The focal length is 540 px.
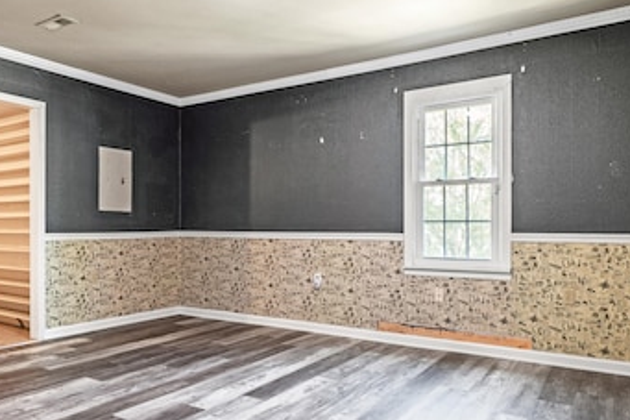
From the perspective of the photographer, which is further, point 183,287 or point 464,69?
point 183,287

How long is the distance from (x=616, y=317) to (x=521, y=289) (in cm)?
67

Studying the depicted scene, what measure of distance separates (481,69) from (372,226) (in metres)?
1.62

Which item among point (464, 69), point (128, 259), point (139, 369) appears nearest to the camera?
point (139, 369)

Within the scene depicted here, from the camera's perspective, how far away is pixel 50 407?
9.52 feet

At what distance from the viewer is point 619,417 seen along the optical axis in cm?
304

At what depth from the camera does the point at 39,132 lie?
498cm

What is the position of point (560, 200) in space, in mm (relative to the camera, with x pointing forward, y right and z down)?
(4363, 1881, -46)

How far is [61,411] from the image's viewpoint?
2.84 meters

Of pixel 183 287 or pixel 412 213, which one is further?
pixel 183 287

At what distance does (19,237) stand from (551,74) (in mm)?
5437

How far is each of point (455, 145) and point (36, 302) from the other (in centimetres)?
410

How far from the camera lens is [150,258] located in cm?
604

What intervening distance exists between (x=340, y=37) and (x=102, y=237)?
10.1 ft

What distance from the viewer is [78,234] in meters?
5.25

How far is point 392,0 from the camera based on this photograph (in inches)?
156

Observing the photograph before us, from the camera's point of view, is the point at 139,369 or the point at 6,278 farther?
the point at 6,278

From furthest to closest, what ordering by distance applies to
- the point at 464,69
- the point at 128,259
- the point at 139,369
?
the point at 128,259, the point at 464,69, the point at 139,369

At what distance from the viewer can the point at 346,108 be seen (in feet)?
17.9

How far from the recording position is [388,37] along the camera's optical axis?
468 centimetres

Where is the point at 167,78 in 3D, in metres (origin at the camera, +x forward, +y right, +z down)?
(5.68, -1.56, -1.35)

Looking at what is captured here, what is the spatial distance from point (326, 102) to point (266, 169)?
0.95 metres

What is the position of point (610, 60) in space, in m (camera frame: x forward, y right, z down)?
(4.26, 2.13, -1.06)
